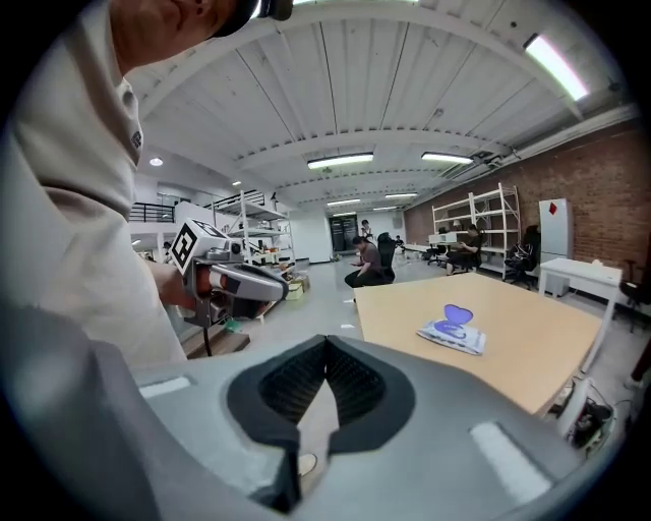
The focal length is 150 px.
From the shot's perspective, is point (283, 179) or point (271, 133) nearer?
point (271, 133)

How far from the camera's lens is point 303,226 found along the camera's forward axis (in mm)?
5415

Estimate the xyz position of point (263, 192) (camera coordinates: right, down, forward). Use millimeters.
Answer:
(-1684, -1789, 3745)

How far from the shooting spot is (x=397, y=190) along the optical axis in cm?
487.6

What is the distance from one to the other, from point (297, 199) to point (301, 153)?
9.236 ft

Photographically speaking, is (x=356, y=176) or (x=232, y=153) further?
(x=356, y=176)

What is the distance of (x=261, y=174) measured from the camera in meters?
3.372

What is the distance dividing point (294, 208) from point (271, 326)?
4195mm

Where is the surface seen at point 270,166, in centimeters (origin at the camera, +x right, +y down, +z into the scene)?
(-129.4, -212.5, 306.0)

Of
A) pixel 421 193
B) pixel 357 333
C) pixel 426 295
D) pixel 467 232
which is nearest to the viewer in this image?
pixel 426 295

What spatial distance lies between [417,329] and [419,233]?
5.754 metres

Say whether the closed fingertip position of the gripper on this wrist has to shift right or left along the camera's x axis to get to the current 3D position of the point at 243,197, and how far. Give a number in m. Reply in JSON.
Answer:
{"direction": "left", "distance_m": 1.233}

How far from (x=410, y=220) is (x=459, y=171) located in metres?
2.463

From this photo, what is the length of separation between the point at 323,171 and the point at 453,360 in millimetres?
3520

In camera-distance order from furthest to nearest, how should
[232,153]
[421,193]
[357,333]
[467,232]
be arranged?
[421,193]
[467,232]
[232,153]
[357,333]

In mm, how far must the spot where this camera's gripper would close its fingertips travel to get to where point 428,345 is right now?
523

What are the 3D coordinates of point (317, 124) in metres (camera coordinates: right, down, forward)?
(-0.142, -2.122, 1.947)

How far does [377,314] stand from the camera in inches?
27.46

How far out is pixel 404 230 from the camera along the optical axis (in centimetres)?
537.8

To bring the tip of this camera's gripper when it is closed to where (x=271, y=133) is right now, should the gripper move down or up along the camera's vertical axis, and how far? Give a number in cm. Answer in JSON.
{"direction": "up", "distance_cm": 209.2}

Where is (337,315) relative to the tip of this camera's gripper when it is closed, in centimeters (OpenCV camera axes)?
(17.4, 86.1, 228.7)

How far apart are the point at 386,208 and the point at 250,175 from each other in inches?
174.72

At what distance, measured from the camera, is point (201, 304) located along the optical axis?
184 mm

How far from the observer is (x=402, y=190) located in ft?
15.934

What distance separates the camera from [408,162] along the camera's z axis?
3.391 metres

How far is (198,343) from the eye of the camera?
135.1cm

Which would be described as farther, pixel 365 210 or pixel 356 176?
pixel 365 210
